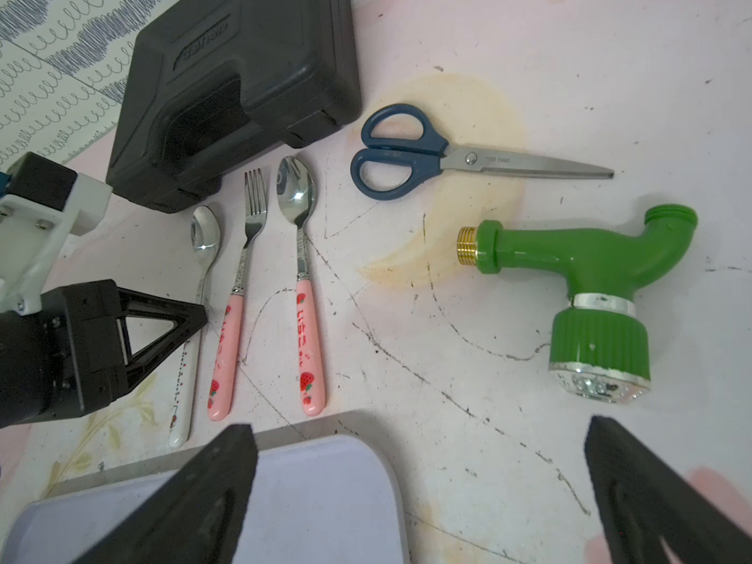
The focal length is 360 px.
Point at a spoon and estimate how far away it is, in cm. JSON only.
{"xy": [297, 196], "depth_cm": 27.7}
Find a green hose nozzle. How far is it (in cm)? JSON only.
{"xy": [606, 264], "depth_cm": 16.1}
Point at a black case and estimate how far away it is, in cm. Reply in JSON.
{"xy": [243, 77], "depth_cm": 26.3}
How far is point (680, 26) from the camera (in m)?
0.20
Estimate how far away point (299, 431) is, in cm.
22.9
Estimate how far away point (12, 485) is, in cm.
34.7
